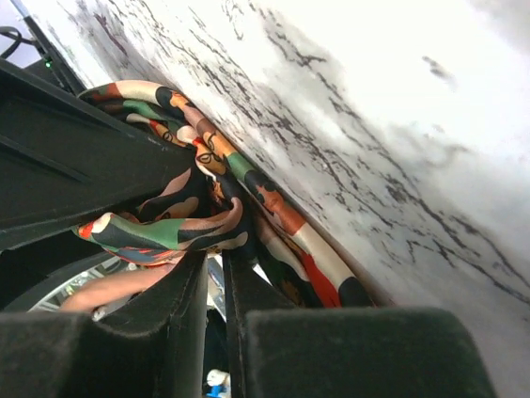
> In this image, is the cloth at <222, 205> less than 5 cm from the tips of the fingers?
yes
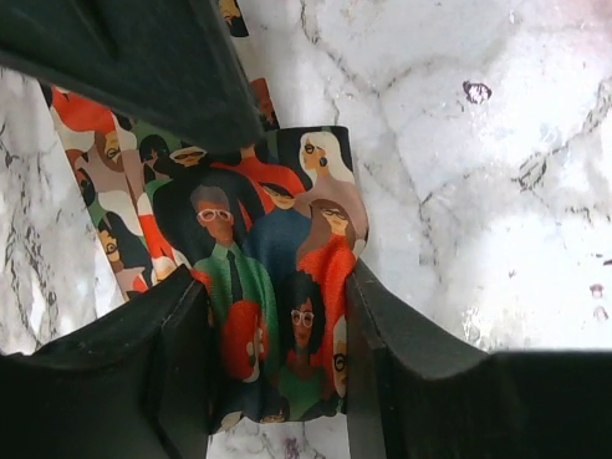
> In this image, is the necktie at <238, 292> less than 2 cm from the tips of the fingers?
no
